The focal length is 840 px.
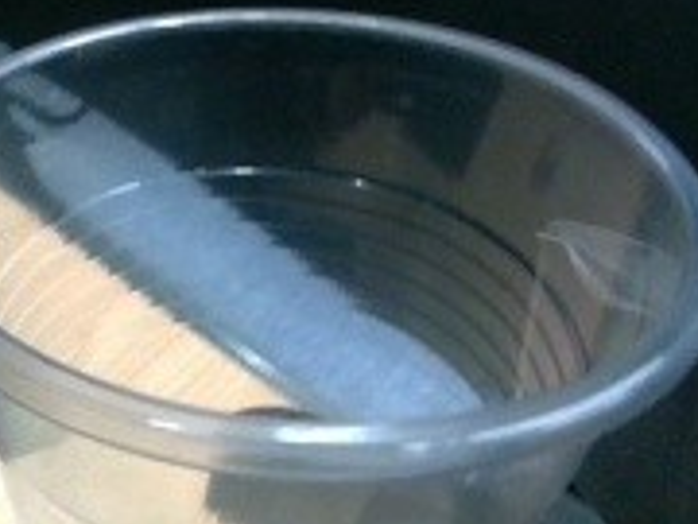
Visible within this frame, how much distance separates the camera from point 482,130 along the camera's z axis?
0.349 feet

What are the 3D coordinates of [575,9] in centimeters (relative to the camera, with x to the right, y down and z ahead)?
(24.2, -27.8, 98.8)

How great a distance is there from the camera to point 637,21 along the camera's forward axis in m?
0.97

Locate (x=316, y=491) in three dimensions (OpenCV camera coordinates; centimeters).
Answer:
(-0.3, 1.6, 6.0)

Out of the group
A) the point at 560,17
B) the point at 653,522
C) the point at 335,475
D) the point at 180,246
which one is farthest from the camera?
the point at 560,17

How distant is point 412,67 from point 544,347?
38 millimetres

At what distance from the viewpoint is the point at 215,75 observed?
11.7cm

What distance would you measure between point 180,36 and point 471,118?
39mm

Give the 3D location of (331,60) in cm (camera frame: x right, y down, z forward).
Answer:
(-0.3, -2.7, 11.6)

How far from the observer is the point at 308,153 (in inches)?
5.03

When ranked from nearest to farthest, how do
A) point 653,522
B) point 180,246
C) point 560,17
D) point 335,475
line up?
point 335,475 < point 653,522 < point 180,246 < point 560,17

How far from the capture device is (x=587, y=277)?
0.09 metres

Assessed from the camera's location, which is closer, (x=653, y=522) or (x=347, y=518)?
(x=347, y=518)

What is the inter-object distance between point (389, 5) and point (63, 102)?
1011 millimetres

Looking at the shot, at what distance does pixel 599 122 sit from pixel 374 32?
3.2cm

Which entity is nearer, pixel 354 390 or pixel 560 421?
pixel 560 421

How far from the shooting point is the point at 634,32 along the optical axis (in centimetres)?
97.4

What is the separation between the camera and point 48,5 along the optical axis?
4.174 feet

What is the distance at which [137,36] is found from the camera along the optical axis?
106 mm

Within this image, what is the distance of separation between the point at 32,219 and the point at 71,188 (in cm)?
1.0

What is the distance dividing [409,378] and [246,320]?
0.03 meters

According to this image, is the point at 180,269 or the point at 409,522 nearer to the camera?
the point at 409,522

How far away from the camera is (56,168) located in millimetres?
102
